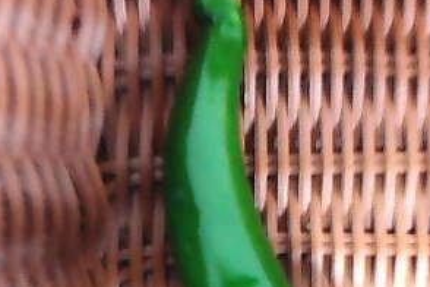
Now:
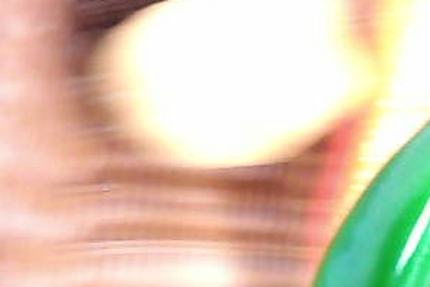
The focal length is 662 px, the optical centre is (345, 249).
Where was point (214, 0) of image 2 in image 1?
out of view
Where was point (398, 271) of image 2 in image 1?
moved
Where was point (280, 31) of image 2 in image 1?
out of view
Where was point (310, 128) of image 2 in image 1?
out of view
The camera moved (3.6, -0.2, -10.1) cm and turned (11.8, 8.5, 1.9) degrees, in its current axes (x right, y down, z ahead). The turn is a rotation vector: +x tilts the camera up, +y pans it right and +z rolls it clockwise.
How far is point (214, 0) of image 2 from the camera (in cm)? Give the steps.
Same point in image 1: out of view, so can't triangulate
Depth ~ 22.9 cm
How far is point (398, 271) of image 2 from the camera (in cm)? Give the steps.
Same point in image 1: it moved, so can't triangulate
Depth ~ 10.5 cm
